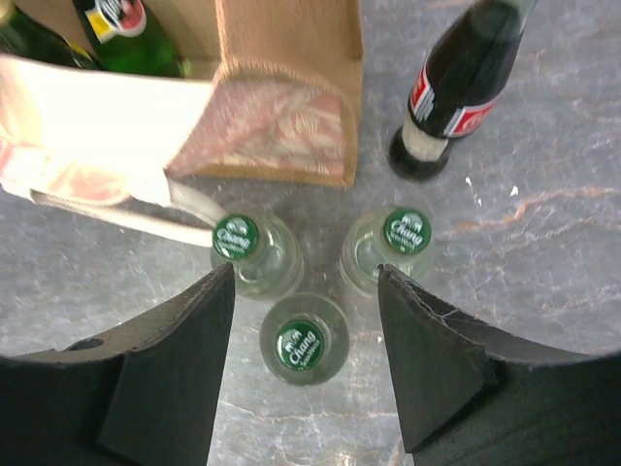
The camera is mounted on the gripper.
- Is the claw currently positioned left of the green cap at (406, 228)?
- yes
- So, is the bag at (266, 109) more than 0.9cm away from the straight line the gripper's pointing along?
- yes
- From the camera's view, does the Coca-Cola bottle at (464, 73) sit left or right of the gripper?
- right
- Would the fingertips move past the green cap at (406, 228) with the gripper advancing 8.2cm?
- yes
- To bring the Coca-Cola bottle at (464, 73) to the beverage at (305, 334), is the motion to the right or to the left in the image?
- left
